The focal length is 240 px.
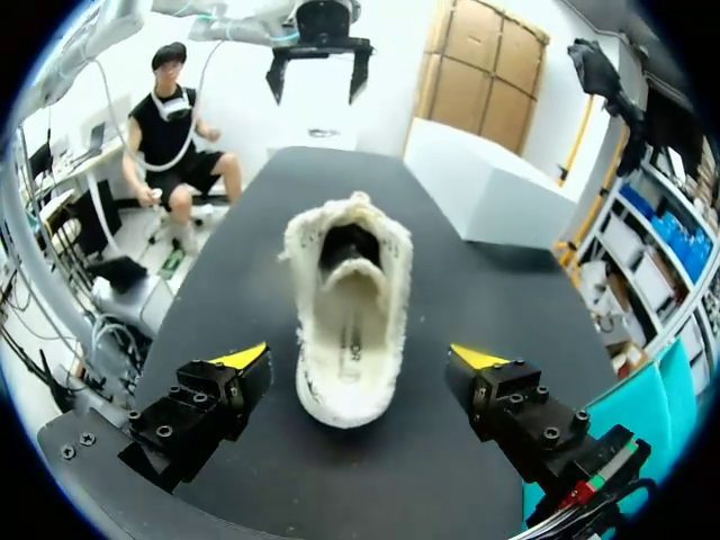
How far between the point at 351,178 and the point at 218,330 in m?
0.408

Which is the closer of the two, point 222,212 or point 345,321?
point 345,321

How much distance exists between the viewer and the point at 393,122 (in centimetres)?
128.2

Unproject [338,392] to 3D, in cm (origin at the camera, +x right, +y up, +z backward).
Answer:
(-1.4, -8.2, -13.9)

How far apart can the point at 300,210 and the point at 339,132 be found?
1224 mm

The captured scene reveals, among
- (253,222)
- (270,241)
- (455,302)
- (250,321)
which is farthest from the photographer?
(253,222)

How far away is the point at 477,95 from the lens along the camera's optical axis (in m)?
1.012

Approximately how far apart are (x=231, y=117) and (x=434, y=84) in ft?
4.255

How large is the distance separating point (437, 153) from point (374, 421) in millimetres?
492

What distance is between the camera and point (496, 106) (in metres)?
1.040

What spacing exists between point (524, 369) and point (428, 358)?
158mm

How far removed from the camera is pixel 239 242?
0.290m

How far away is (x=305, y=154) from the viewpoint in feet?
1.908

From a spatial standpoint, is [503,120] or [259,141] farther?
[259,141]

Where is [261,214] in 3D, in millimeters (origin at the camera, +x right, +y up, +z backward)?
(-152, 80, -344)

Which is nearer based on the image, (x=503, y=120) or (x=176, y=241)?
(x=503, y=120)

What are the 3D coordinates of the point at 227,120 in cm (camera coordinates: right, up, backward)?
(-89.0, 98.0, -121.4)

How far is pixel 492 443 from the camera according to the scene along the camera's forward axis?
0.476 feet

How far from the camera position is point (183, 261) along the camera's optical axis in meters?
1.172

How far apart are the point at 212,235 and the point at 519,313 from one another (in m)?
0.447

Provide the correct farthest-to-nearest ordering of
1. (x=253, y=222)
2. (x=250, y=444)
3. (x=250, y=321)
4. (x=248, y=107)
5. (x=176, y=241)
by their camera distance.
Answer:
(x=176, y=241), (x=248, y=107), (x=253, y=222), (x=250, y=321), (x=250, y=444)

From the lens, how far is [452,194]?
40.7 cm

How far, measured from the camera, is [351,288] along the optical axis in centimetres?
20.3
